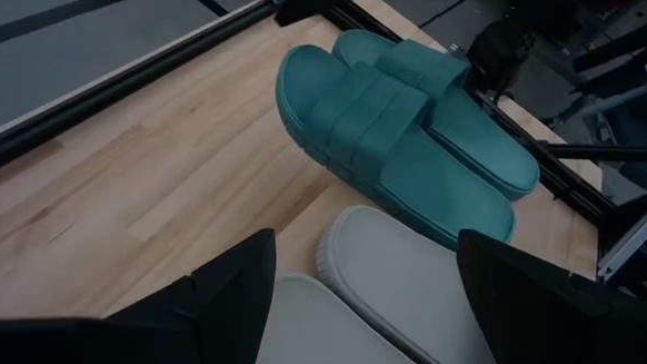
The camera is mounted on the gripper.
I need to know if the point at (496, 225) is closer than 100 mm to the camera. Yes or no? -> no
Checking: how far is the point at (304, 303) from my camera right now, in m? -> about 0.228 m
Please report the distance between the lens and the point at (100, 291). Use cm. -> about 34.5 cm
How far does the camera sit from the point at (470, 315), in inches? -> about 10.4 in
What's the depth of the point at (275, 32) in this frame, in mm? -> about 624 mm
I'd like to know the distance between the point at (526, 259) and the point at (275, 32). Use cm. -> about 62.3 cm
